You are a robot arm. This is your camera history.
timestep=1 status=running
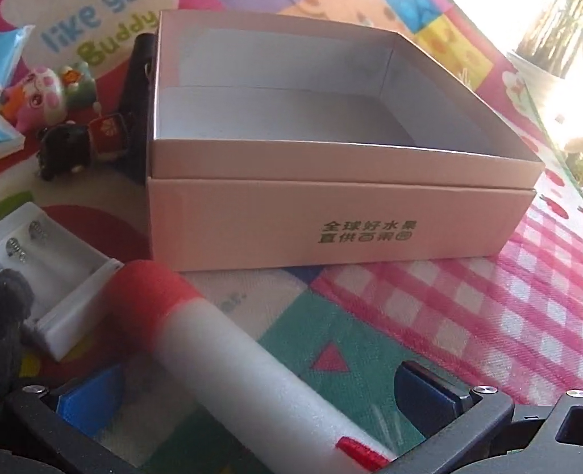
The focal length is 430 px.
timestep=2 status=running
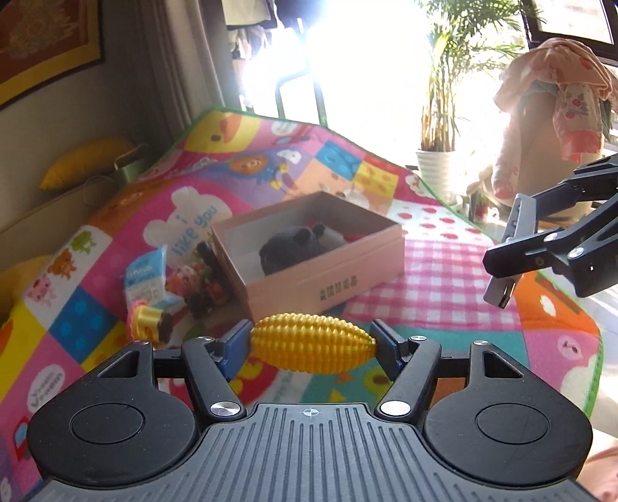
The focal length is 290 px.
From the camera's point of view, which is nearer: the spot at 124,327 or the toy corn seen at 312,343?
the toy corn seen at 312,343
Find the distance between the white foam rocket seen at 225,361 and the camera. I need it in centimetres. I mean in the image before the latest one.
12.7 cm
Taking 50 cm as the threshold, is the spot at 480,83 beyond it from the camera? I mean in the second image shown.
yes
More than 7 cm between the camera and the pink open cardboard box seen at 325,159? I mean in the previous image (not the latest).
yes
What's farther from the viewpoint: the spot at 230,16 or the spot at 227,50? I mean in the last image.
the spot at 230,16
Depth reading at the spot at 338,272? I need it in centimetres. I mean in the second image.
30.5 cm
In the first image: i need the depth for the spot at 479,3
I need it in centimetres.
165.0 cm
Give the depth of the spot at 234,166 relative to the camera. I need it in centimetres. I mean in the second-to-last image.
15.3 cm
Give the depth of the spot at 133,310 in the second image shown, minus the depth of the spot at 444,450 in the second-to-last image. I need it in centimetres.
21.6 cm
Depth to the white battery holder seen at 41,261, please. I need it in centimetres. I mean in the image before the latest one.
16.3 cm
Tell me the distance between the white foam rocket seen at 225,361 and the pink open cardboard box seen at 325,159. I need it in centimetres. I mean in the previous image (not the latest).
8.2 cm
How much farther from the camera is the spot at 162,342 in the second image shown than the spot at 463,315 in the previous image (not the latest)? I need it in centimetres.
10.0 cm
